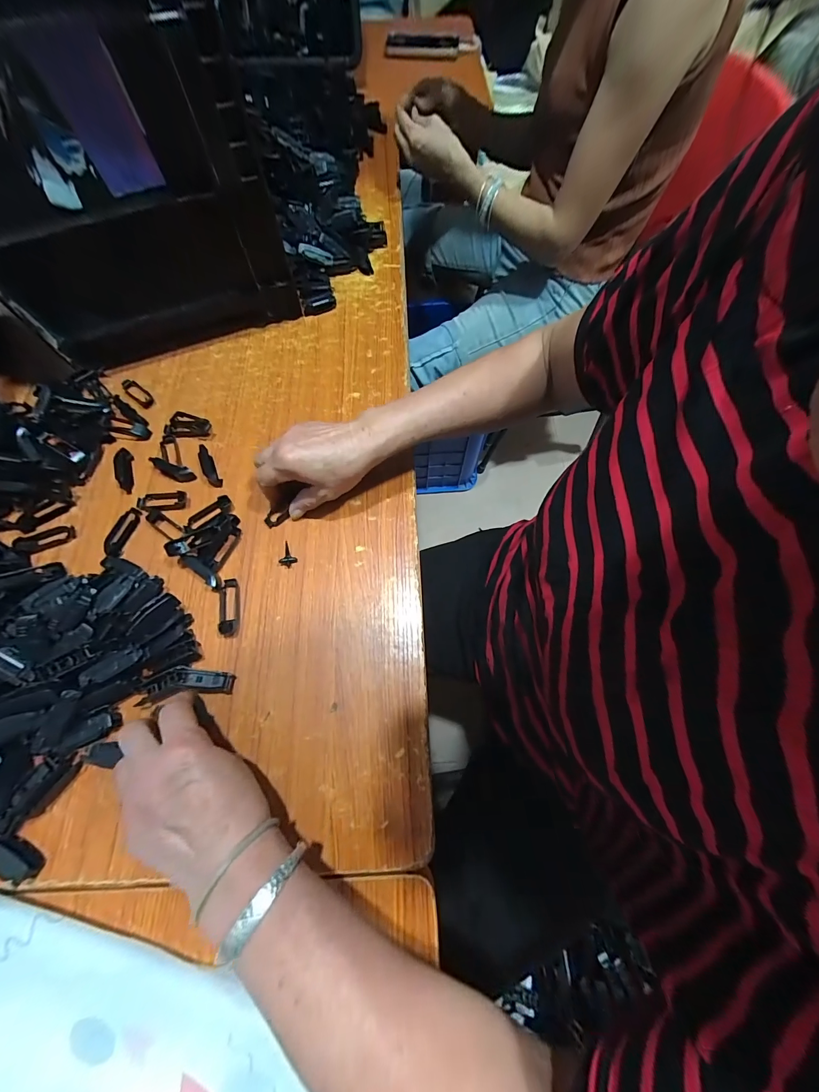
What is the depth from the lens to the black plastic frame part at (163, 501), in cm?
40.7
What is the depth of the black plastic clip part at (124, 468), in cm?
41.9
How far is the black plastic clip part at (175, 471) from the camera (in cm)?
41.9
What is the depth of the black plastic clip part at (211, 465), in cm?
42.4
